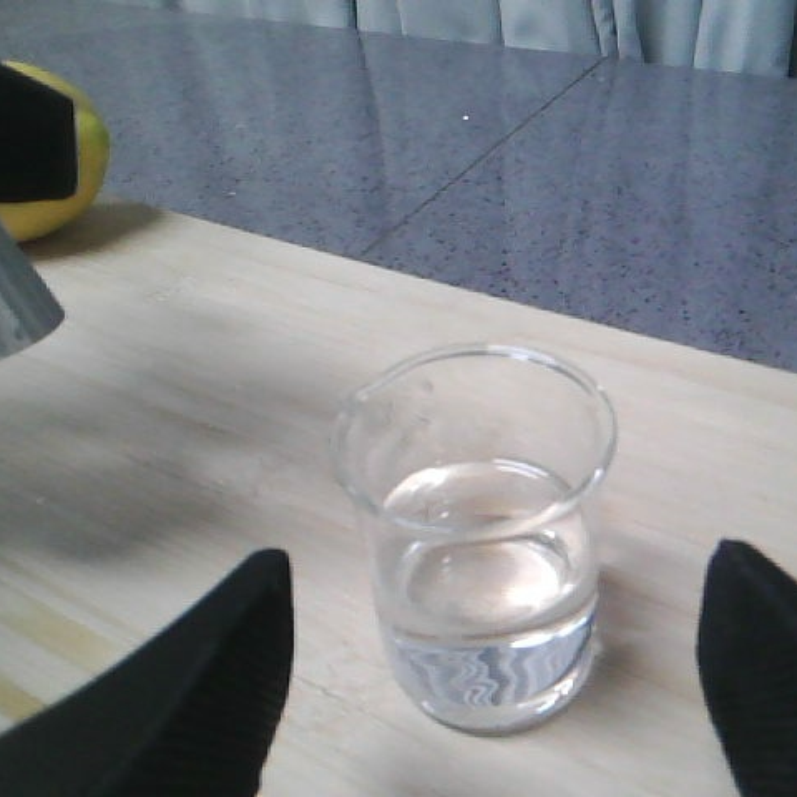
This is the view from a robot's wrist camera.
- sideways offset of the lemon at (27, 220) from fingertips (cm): 17.7 left
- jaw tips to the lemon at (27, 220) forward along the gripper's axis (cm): 21.3
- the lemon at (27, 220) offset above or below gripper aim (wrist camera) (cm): 1.9 up
